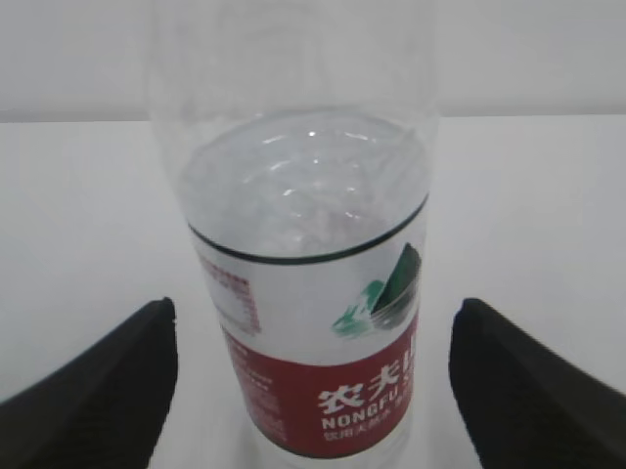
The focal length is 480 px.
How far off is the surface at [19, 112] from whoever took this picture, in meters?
0.438 m

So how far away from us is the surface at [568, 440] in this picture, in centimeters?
7.0 cm

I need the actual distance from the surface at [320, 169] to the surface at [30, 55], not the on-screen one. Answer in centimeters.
26.4 cm

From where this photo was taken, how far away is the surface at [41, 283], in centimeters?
27.6 cm

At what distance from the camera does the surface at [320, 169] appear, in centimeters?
34.2 cm

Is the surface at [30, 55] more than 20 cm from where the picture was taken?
Yep

